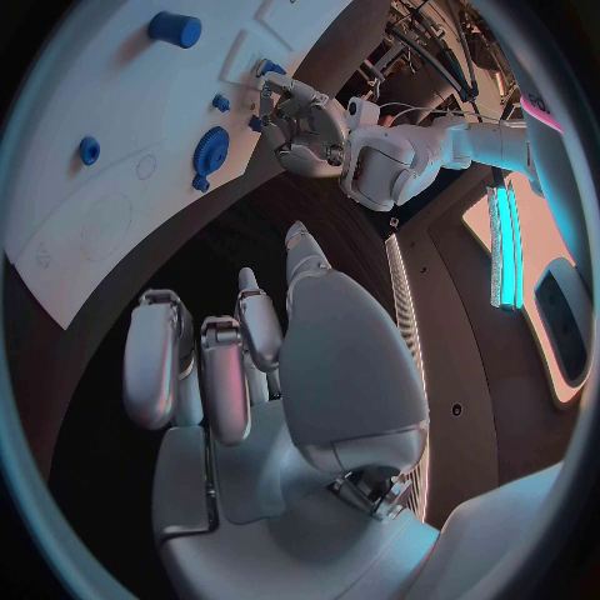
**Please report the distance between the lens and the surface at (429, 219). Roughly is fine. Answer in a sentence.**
Seen from the camera, the surface at (429, 219) lies at a depth of 2.1 metres.

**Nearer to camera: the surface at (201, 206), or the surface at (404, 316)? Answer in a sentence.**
Of the two, the surface at (201, 206) and the surface at (404, 316), the one nearest the camera is the surface at (201, 206).

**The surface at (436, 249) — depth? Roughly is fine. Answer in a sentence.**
The surface at (436, 249) sits 1.7 metres from the camera.

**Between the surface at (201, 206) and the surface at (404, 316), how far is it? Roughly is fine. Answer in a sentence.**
Between the surface at (404, 316) and the surface at (201, 206), the distance is 1.9 metres.

